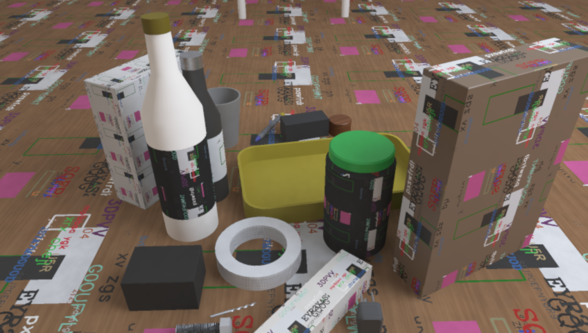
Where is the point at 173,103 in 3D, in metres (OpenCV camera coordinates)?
(-0.141, -0.073, 0.508)

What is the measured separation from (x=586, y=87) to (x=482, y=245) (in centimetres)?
21.0

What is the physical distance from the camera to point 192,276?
494 mm

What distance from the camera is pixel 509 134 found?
0.44m

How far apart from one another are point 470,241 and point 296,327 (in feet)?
0.75

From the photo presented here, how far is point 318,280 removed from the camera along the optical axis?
50.0 cm

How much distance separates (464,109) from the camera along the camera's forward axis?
0.39 metres

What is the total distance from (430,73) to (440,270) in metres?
0.24

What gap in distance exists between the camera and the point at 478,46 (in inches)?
51.61

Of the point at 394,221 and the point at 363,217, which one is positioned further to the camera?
the point at 394,221

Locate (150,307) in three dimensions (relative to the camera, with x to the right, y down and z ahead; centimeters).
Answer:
(-16.9, 16.6, 51.0)

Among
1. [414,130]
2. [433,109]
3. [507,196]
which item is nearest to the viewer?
[433,109]

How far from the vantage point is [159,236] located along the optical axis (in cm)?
62.1

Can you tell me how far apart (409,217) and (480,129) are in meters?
0.14

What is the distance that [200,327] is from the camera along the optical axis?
0.48 meters

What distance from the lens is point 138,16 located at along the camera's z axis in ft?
5.37

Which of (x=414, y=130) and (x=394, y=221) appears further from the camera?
(x=394, y=221)
